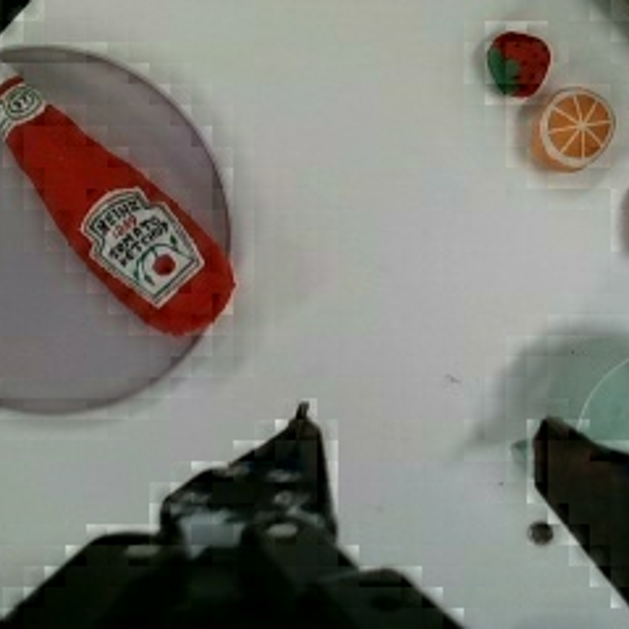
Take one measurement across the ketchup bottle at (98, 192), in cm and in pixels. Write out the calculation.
Physical size ≈ 5.6 cm
Edges: (62, 229), (127, 164)
Size in the image = sqrt((127 - 62)^2 + (229 - 164)^2) = 92 px
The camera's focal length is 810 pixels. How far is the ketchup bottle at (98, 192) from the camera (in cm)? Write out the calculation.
Depth = focal length * physical size / size in the image = 810 * 5.6 / 92 = 49.3 cm
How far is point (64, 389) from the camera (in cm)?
54.5
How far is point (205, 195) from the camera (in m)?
0.542
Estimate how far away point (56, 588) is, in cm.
9.7
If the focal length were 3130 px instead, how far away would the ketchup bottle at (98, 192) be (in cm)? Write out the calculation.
Depth = focal length * physical size / size in the image = 3130 * 5.6 / 92 = 190.5 cm
